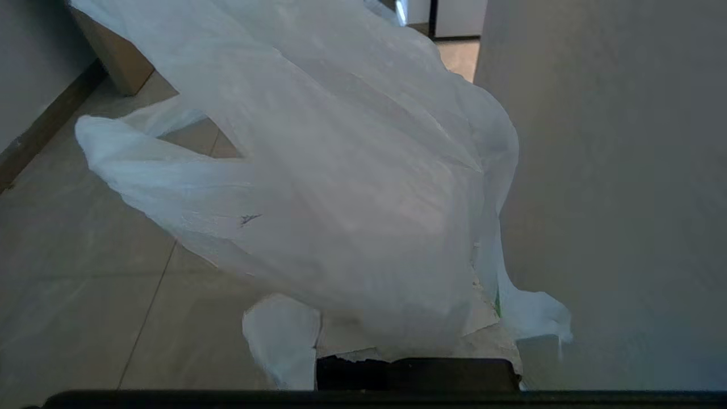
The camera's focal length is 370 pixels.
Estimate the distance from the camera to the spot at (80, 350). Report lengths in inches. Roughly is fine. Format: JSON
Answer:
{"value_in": 29}
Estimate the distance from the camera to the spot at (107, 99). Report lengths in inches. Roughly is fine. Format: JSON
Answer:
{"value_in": 55}
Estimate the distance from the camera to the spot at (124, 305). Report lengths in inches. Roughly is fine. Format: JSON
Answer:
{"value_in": 32}
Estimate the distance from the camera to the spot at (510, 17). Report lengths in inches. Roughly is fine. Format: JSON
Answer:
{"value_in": 16}
